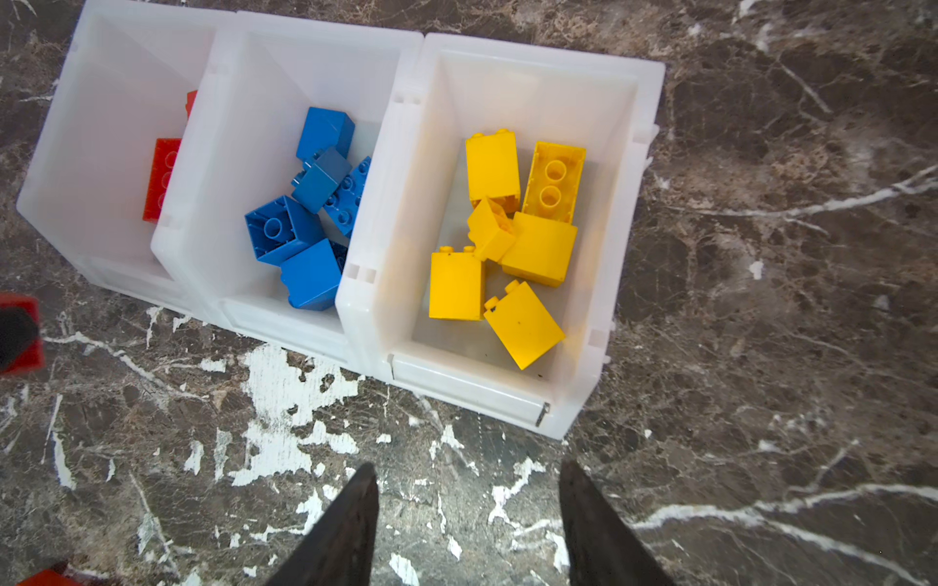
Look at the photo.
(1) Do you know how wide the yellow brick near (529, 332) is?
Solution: 3.1 centimetres
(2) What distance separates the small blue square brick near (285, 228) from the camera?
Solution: 21.8 centimetres
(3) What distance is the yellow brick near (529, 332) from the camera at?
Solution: 19.3 centimetres
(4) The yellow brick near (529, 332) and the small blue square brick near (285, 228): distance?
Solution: 17.0 centimetres
